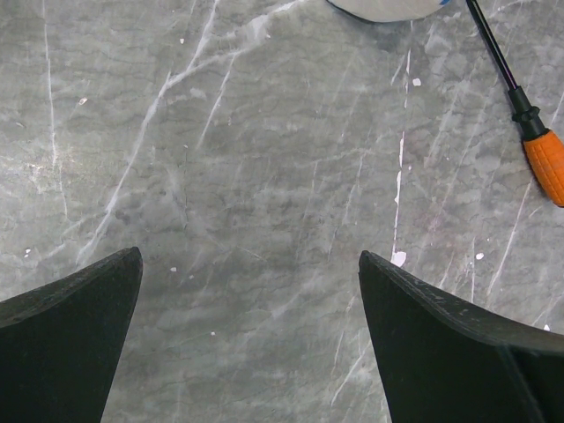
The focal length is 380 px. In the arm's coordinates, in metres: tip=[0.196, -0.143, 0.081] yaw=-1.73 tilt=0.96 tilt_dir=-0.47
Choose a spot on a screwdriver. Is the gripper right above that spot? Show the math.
Screwdriver: pixel (554, 167)
Going straight down, the gripper lands at: (201, 245)
Gap right in the image ~ 0.271 m
Gap up in the image ~ 0.059 m
Image right, in the arm's axes = (cos(yaw), sin(yaw)) = (cos(-1.73), sin(-1.73)) = (-0.159, -0.987)
Image up, in the arm's axes = (-sin(yaw), cos(yaw)) = (0.987, -0.159)
Move = gap right * image right + gap up * image up = 0.271 * (-0.159, -0.987) + 0.059 * (0.987, -0.159) = (0.015, -0.277) m
Goal = tip + move = (0.196, -0.143) + (0.015, -0.277) = (0.211, -0.420) m
Length of the move = sqrt(0.015**2 + (-0.277)**2) = 0.277 m
Lined up (within 0.02 m)? 0.277 >= 0.02, so no
